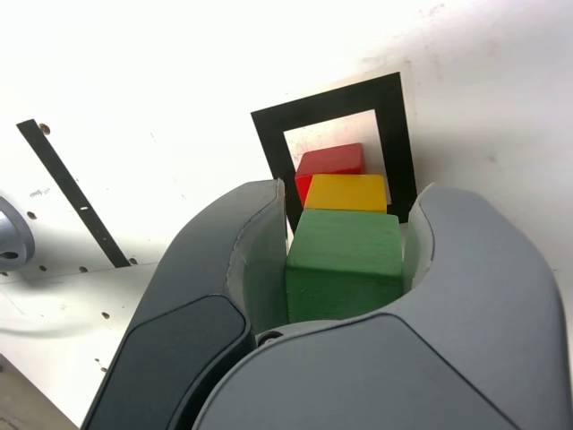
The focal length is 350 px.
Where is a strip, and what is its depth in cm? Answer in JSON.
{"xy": [29, 127], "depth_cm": 27.5}
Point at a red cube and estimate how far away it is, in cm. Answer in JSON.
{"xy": [338, 160], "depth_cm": 21.9}
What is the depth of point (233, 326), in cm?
6.9
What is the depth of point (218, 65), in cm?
22.3
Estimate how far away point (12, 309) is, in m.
0.42
